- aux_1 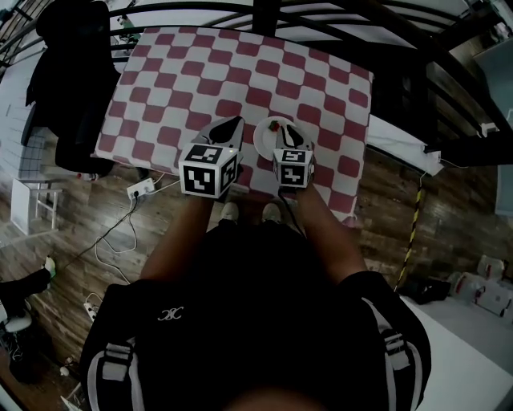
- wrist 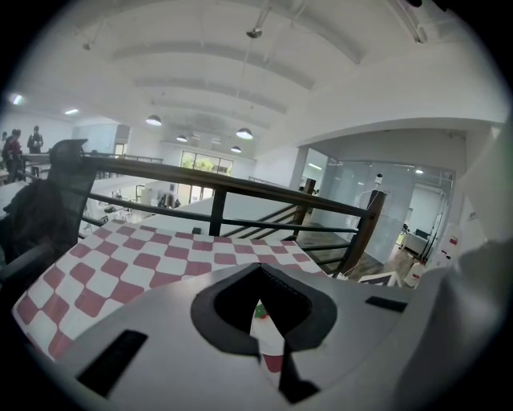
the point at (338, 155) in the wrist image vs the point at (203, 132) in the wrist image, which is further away the point at (203, 132) in the wrist image
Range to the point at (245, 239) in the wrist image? 0.59 metres
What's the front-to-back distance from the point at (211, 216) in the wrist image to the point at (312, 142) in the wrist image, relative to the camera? 1.99 metres
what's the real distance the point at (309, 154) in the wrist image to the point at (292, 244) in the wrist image 3.89 metres
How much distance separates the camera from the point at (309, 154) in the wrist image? 3.70 metres
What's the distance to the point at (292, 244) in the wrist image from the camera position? 0.65 metres
